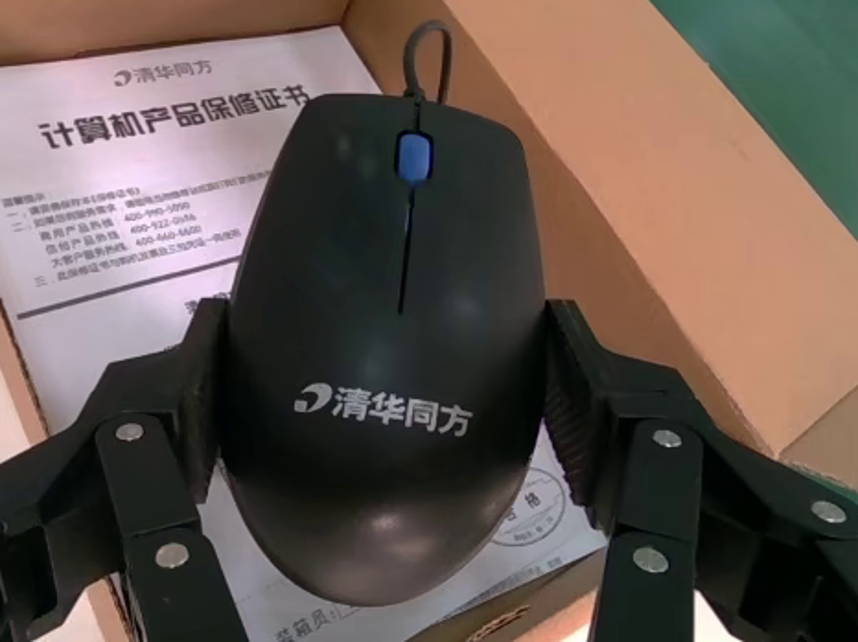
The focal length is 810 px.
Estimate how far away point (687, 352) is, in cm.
23.7
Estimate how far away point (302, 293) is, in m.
0.13
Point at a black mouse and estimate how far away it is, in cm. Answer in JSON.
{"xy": [380, 398], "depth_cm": 12.7}
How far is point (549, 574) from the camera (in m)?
0.23
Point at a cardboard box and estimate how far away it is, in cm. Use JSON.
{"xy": [715, 269], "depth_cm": 27.4}
